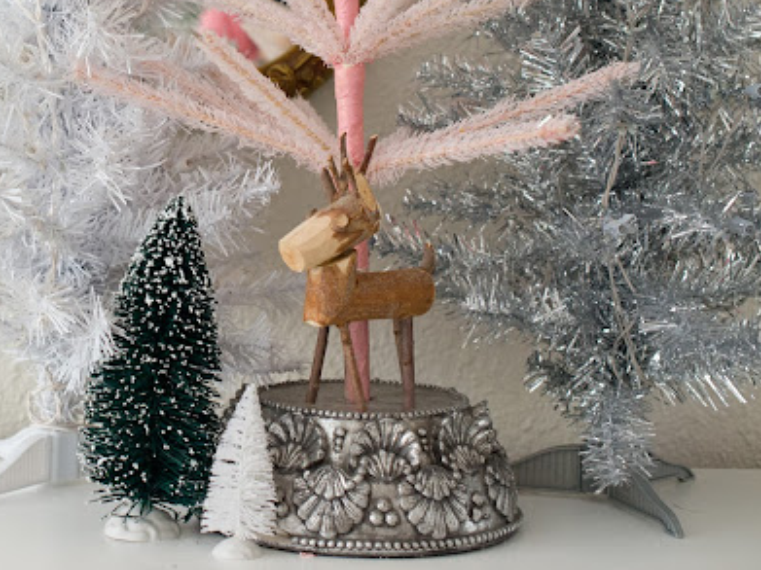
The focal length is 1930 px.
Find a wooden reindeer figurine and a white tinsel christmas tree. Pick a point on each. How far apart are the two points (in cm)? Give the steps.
Wooden reindeer figurine: at (353, 285), depth: about 115.2 cm
White tinsel christmas tree: at (242, 483), depth: about 114.9 cm
Offset in the image plane: about 13.6 cm
Depth offset = 115.2 - 114.9 = 0.3 cm
Distance = sqrt(offset in the image plane^2 + depth offset^2) = sqrt(13.6^2 + 0.3^2) = 13.6 cm
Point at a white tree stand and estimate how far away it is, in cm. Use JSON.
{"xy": [26, 463], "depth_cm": 130.2}
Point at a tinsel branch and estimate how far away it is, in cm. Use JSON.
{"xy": [207, 115], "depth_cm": 119.7}
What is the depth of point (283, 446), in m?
1.17
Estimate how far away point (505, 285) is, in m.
1.26
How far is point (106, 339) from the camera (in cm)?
120.9
